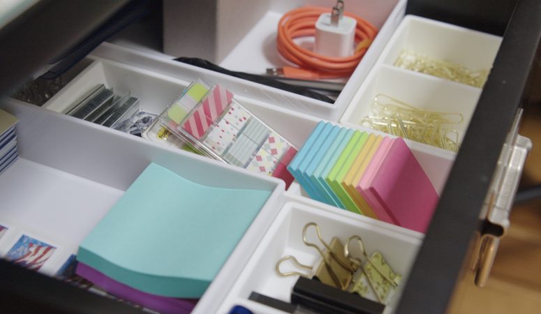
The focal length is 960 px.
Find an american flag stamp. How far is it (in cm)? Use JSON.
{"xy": [30, 252], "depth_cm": 60.2}
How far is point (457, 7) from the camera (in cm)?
77.7
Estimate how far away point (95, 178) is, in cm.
65.0
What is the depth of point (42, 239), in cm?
60.8
